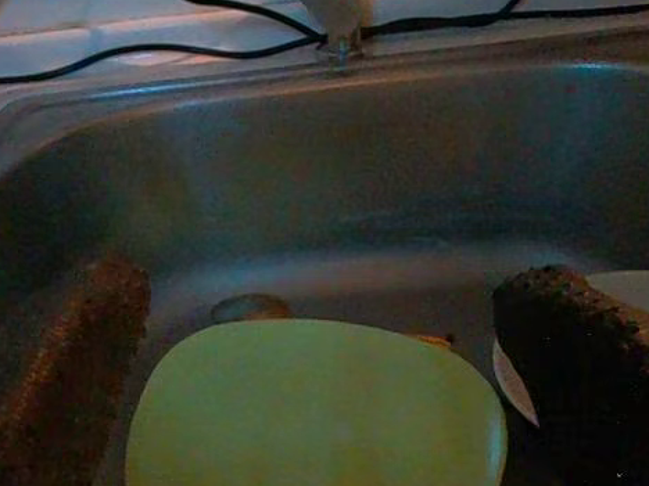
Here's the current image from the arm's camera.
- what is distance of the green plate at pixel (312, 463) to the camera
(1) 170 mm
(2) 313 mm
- 2
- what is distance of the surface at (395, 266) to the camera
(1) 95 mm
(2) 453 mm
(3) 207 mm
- 2
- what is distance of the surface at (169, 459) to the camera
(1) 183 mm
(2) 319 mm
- 2
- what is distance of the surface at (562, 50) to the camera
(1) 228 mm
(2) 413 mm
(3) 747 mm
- 2
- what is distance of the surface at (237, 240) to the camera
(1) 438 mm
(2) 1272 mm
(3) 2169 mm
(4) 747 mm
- 1
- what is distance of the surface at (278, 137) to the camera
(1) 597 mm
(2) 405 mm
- 2
